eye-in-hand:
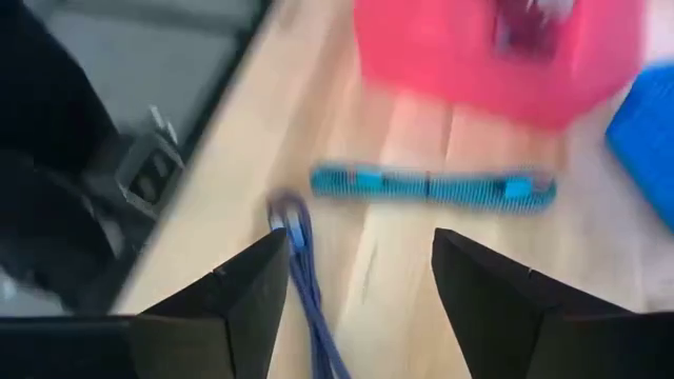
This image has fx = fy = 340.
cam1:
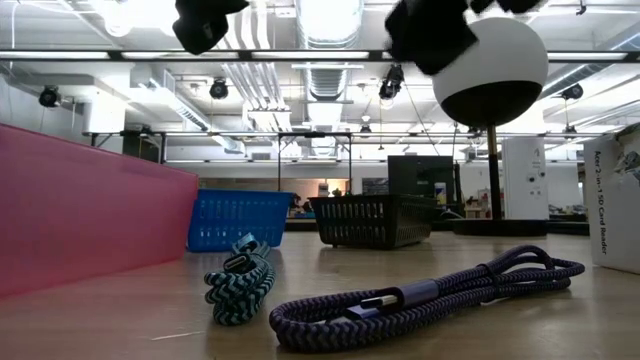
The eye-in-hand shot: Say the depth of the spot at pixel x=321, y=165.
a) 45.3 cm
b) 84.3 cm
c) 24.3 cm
c

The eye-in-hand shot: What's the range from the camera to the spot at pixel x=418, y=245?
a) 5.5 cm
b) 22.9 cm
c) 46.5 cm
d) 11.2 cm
b

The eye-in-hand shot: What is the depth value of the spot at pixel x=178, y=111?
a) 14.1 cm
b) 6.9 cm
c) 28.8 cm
c

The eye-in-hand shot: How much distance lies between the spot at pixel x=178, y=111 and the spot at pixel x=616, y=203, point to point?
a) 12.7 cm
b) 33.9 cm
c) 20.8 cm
b

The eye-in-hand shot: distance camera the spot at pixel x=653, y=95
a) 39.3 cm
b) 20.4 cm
b

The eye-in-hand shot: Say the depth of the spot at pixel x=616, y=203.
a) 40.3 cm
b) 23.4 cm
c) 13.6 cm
b

